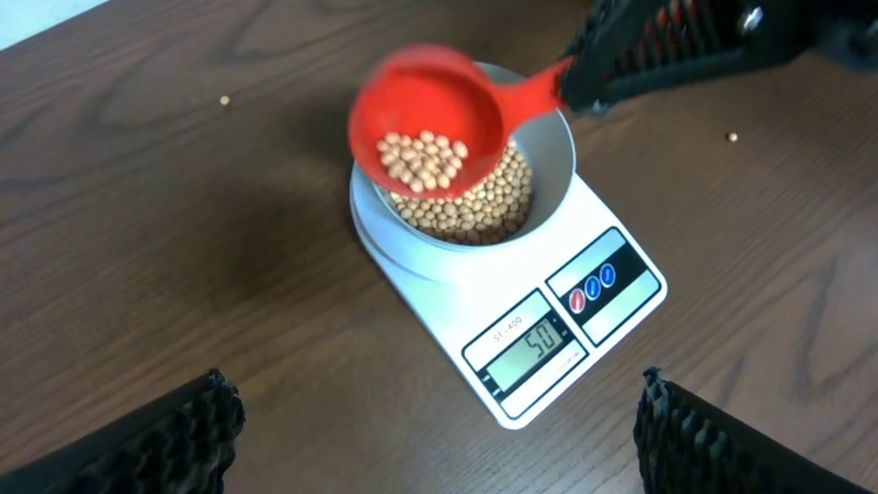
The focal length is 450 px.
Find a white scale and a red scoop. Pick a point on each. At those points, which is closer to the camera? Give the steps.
White scale: at (526, 303), depth: about 29.1 cm
Red scoop: at (428, 91), depth: about 17.7 cm
Compare the depths: 17.7 < 29.1
Answer: red scoop
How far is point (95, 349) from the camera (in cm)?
28.4
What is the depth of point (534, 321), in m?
0.29
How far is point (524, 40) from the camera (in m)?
0.38
